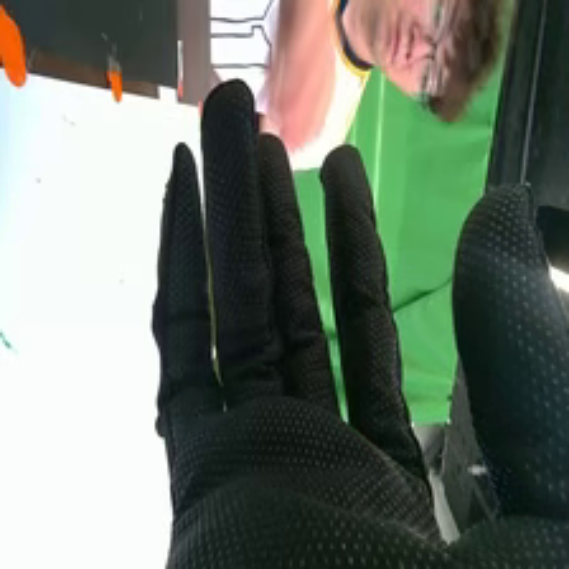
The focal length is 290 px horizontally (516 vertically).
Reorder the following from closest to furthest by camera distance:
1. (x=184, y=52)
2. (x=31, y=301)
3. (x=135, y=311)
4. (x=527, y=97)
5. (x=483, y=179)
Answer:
(x=31, y=301) < (x=135, y=311) < (x=184, y=52) < (x=483, y=179) < (x=527, y=97)

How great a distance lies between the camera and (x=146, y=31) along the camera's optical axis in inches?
9.91

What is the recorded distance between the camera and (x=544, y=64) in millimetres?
2132

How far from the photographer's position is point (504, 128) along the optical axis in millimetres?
2289

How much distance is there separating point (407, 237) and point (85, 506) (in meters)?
1.451

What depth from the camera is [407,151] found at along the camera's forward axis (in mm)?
1374

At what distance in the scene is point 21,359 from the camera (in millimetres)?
146

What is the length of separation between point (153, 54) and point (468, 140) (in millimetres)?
1504

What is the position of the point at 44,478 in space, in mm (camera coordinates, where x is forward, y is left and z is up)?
(163, 139, -63)

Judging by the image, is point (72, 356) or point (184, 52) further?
point (184, 52)

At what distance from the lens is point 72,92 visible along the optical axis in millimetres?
173

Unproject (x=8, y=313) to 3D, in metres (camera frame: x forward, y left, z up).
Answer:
(0.140, 0.136, -0.009)

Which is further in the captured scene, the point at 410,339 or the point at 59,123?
the point at 410,339

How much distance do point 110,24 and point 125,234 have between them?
0.286ft

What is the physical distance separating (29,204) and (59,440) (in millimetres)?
81

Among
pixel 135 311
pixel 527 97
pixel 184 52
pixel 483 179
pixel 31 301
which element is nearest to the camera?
pixel 31 301

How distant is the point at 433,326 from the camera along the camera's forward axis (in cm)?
145.7

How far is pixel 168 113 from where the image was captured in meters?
0.300

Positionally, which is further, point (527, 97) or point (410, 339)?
point (527, 97)

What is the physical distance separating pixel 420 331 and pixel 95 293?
59.42 inches

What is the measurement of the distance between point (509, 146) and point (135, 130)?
286.8 cm

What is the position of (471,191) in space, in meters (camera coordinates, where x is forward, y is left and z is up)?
(1.394, -0.900, 0.250)

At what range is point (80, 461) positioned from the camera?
19.1 centimetres
